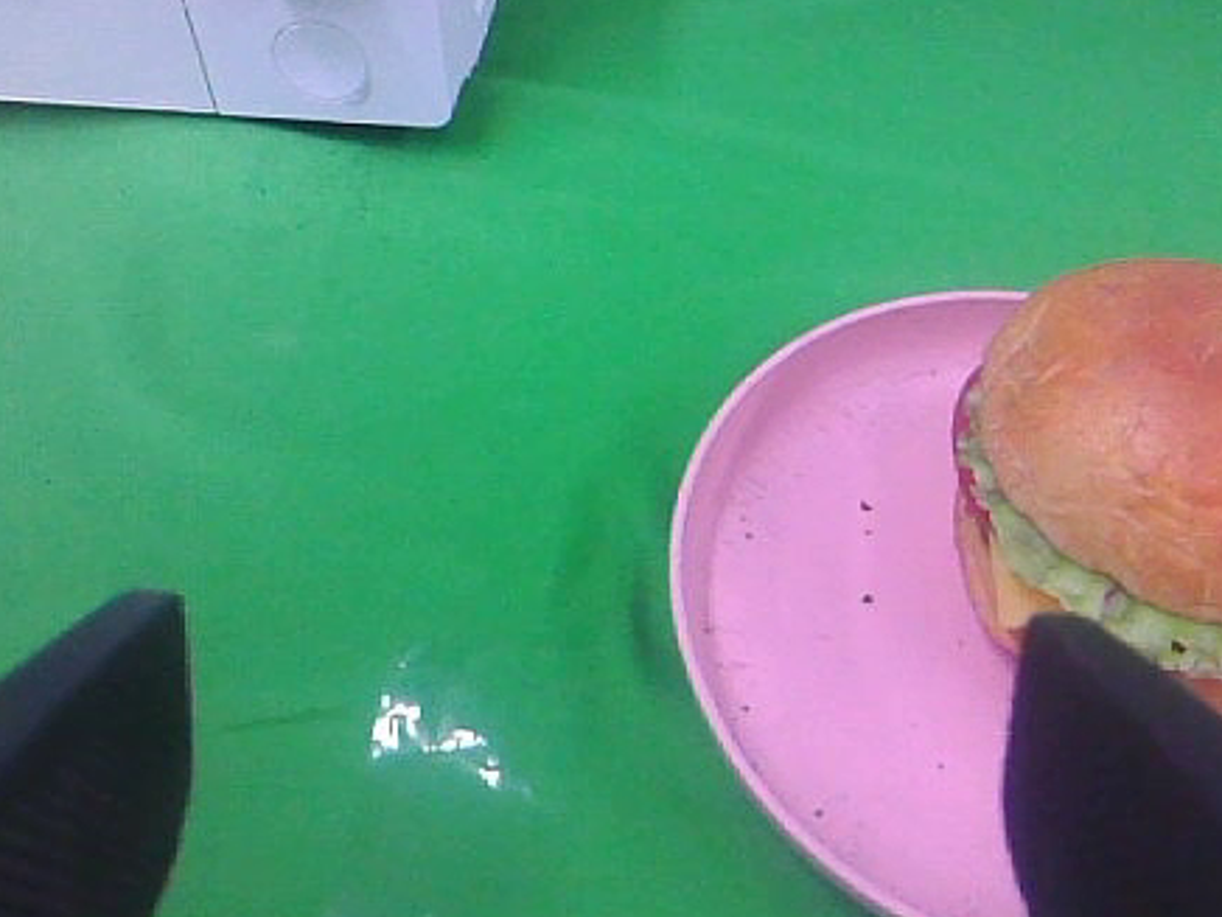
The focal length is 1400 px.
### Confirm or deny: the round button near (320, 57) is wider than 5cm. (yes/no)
no

